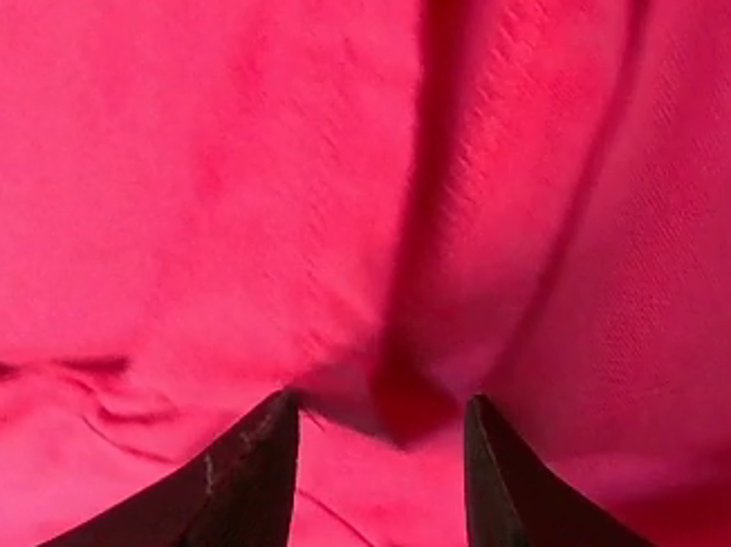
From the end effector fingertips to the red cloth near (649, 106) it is 68 mm.
